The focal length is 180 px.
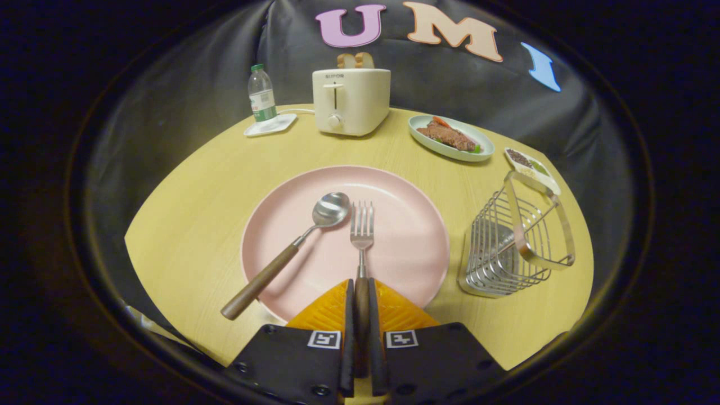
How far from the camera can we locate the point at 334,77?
24.1 cm

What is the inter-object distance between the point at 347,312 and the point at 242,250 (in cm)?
12.6

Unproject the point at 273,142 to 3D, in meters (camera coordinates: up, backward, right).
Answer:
(0.175, -0.356, -0.206)

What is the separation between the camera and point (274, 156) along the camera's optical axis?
0.317 meters

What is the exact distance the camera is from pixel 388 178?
0.749ft

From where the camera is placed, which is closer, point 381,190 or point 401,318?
point 401,318

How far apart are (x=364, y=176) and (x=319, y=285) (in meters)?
0.161

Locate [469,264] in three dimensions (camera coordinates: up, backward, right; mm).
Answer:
(-61, -152, 104)

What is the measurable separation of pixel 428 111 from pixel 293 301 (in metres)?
0.737

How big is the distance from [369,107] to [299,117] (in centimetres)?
26.7

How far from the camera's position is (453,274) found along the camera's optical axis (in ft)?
0.563

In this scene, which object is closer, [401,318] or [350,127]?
[401,318]

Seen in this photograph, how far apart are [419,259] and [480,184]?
0.200 meters

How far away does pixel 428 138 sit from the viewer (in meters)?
0.295

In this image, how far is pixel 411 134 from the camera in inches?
13.46

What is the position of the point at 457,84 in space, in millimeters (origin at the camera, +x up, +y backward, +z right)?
(499, -425, 322)

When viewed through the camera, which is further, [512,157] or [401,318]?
[512,157]

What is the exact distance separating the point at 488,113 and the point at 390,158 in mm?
526

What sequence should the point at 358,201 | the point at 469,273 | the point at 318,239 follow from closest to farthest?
the point at 469,273, the point at 318,239, the point at 358,201

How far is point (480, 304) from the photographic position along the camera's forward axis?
14.3 cm

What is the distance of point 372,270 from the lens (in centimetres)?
17.1

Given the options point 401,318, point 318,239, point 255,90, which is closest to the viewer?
point 401,318

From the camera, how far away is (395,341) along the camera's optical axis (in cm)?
5.8
